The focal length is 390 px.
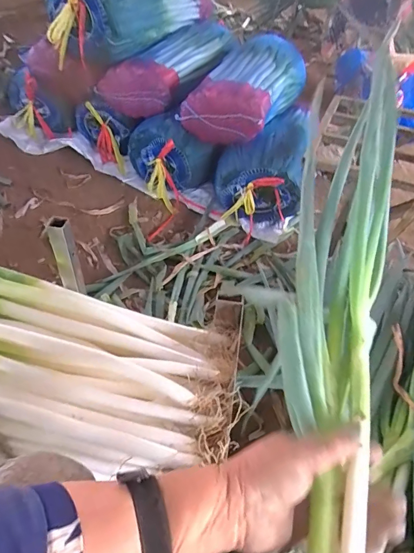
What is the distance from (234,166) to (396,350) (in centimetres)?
75.3

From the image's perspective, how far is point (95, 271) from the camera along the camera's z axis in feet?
3.741

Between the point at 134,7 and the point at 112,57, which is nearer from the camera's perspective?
the point at 134,7

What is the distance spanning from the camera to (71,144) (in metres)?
1.449

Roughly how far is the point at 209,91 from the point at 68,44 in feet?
1.723

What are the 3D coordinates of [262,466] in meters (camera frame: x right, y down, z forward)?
(0.042, 0.143, 0.297)

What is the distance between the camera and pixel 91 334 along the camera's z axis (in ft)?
1.989

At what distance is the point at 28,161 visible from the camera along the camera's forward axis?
1.487 metres

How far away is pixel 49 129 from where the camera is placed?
61.46 inches

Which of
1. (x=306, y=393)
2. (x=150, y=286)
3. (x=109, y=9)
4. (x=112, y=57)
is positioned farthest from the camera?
(x=112, y=57)

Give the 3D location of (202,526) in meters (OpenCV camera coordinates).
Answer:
(-0.003, 0.174, 0.274)

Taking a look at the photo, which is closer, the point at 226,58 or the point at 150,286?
the point at 150,286

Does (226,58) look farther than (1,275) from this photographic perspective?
Yes

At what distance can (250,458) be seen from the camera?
308 mm

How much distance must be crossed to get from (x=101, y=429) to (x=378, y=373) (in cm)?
54.3

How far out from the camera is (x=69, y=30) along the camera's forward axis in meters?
1.260

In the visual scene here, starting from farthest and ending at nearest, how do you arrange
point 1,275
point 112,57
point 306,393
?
point 112,57
point 1,275
point 306,393

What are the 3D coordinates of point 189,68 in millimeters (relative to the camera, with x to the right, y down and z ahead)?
(-61, -717, 1360)

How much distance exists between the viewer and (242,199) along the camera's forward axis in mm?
1262

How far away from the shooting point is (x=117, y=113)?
55.26 inches

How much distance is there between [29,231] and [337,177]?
105.6 centimetres

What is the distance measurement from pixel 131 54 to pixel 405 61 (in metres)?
1.827

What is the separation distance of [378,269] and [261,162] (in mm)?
811
